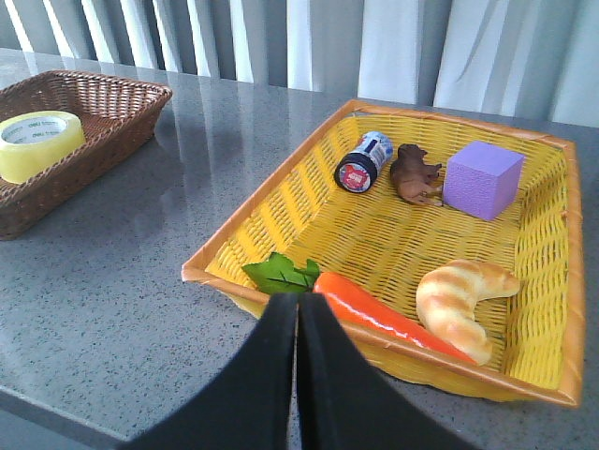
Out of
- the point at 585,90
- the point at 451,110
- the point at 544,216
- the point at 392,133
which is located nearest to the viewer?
the point at 544,216

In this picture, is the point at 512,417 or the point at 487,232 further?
the point at 487,232

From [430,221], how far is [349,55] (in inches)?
16.96

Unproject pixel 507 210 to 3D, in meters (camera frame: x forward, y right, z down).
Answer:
(0.542, 0.247, -0.004)

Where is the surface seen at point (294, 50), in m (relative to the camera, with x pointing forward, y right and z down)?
(0.845, -0.004, -0.299)

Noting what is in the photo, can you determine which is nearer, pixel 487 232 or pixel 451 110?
pixel 487 232

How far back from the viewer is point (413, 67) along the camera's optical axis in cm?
78.6

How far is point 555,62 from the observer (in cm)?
72.4

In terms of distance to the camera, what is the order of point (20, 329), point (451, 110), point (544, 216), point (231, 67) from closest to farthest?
1. point (20, 329)
2. point (544, 216)
3. point (451, 110)
4. point (231, 67)

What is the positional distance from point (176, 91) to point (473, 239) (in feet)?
1.969

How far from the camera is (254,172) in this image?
2.076 feet

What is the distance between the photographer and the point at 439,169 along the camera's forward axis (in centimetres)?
59.8

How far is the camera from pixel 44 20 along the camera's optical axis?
1018mm

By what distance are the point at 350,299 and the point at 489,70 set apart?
1.754ft

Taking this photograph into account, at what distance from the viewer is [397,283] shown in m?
0.453

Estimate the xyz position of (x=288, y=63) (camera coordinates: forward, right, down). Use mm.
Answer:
(866, -15, -282)

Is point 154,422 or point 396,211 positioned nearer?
point 154,422

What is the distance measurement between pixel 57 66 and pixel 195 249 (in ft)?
2.166

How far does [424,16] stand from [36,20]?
0.824 meters

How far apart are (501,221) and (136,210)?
0.428 meters

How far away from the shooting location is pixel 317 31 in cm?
80.6

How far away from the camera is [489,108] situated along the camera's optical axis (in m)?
0.778

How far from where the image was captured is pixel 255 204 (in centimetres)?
44.1
